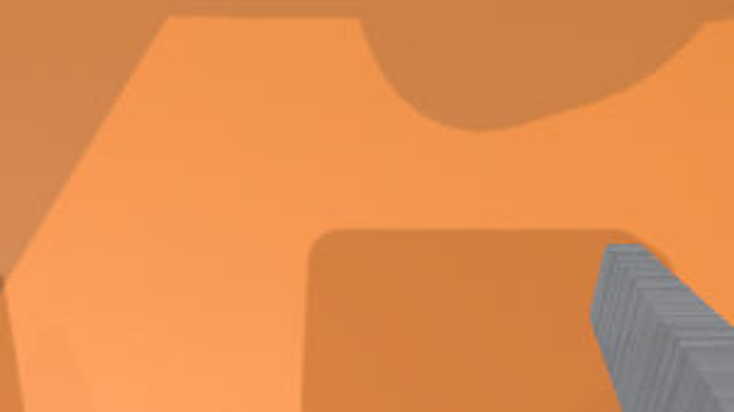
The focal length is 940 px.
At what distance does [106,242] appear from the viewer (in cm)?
17.6

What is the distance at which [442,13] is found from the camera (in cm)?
19.4

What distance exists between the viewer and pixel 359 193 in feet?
0.600

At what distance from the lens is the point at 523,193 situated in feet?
0.611

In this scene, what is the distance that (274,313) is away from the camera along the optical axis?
0.175 metres

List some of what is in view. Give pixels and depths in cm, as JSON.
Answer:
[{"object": "tray", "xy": [264, 125], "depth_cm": 18.5}]

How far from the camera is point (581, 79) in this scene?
19.3cm
